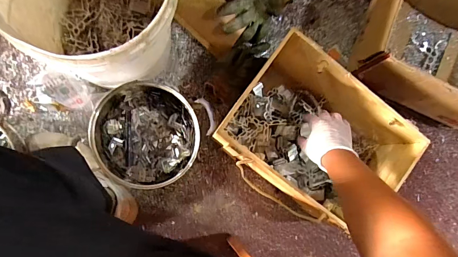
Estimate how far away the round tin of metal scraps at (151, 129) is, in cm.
73.2
